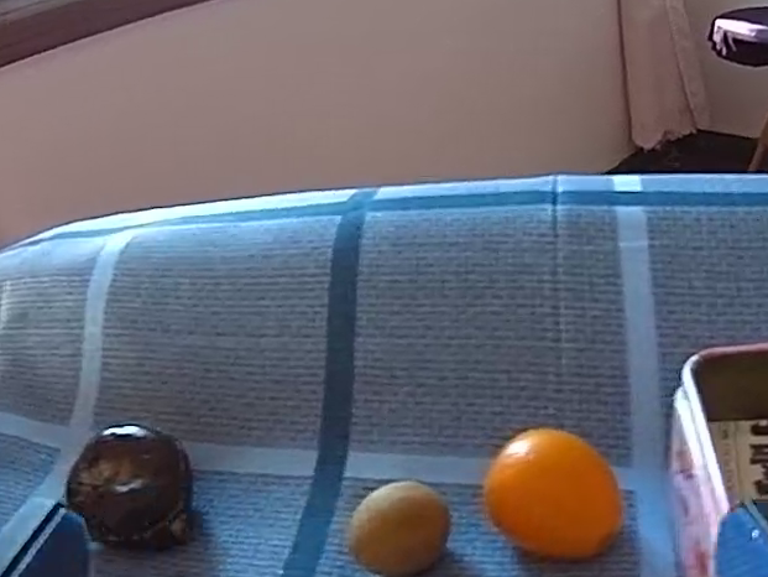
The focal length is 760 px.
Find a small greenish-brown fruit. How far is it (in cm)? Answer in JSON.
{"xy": [396, 535], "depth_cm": 20.2}
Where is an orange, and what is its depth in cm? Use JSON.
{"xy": [547, 490], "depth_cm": 19.7}
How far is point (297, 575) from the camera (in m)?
0.213
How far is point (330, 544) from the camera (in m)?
0.223
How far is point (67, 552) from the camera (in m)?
0.101
